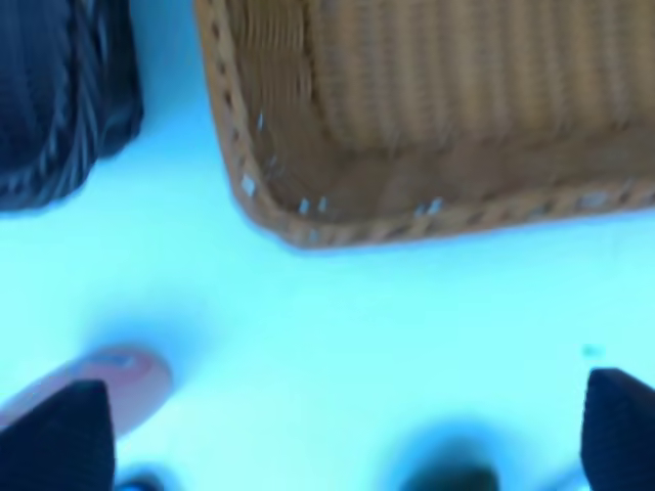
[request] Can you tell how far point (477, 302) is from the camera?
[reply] ~0.309 metres
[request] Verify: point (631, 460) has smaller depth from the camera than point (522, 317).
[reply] Yes
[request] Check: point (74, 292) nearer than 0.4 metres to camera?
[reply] Yes
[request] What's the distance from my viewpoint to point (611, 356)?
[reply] ~0.306 metres
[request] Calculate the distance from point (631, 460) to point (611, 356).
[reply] ~0.224 metres
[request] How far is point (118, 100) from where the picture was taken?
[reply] ~0.282 metres
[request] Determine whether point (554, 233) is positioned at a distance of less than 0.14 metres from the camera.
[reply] No
